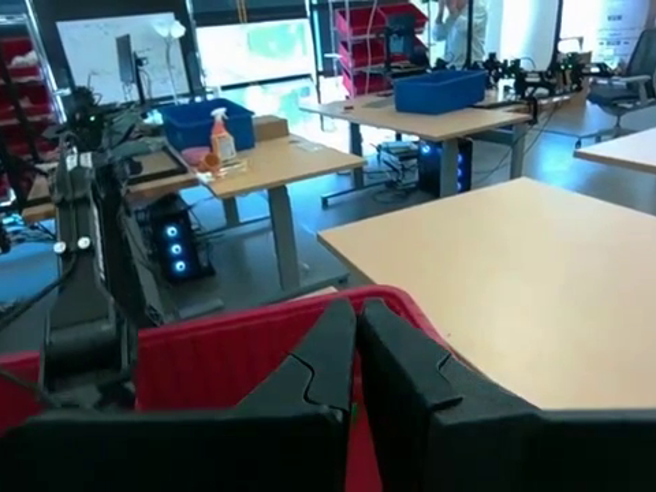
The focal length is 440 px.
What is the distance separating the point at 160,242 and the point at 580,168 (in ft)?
10.91

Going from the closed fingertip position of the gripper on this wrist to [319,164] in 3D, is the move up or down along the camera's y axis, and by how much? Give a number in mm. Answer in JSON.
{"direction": "up", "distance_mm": 410}

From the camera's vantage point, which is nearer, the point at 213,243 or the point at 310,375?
the point at 310,375

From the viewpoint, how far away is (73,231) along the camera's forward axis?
0.46 meters

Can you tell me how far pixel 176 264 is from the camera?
2.66 metres

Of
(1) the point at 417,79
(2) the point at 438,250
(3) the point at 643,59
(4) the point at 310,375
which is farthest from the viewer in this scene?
(3) the point at 643,59

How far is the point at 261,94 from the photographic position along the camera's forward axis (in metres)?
4.48

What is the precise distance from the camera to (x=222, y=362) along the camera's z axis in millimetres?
535

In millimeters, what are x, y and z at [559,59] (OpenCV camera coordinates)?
(1731, -1395, 3305)

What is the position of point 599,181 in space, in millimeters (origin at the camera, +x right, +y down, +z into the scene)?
(2082, -499, 3414)

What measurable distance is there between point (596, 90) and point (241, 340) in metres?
4.66

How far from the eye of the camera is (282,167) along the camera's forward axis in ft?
7.05

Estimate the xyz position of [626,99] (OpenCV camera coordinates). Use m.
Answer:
(2.667, -1.313, 3.956)

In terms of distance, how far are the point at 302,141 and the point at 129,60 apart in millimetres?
1668

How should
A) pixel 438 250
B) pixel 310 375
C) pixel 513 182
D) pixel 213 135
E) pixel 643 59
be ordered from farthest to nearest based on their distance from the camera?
1. pixel 643 59
2. pixel 213 135
3. pixel 513 182
4. pixel 438 250
5. pixel 310 375

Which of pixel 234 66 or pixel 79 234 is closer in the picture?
pixel 79 234

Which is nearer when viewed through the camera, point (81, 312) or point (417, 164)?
point (81, 312)

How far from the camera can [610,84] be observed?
158.24 inches

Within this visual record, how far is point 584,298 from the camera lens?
2.699ft

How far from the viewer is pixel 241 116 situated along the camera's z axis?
7.918 feet

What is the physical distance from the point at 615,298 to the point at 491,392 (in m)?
0.91

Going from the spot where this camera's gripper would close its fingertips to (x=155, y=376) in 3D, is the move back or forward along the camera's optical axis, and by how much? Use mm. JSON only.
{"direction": "forward", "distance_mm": 404}

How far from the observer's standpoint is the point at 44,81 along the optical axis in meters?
3.47

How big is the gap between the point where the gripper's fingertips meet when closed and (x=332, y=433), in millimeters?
73

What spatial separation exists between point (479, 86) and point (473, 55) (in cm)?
77.3

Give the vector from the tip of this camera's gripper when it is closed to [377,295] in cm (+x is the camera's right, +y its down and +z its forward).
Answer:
(5.3, 4.5, 44.9)

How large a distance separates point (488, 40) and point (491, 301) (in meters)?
3.44
